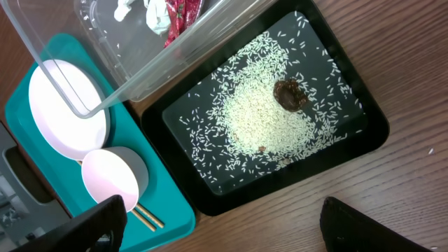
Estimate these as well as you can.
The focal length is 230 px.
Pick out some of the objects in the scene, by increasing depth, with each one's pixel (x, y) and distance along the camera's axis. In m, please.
1. brown food piece: [288, 93], 0.262 m
2. crumpled white tissue: [158, 19], 0.287 m
3. white rice pile: [245, 129], 0.317 m
4. clear plastic container: [136, 58], 0.343 m
5. black tray: [157, 124], 0.355 m
6. teal tray: [162, 197], 0.413 m
7. white bowl: [106, 173], 0.421 m
8. wooden chopsticks: [138, 207], 0.435 m
9. white bowl: [73, 136], 0.440 m

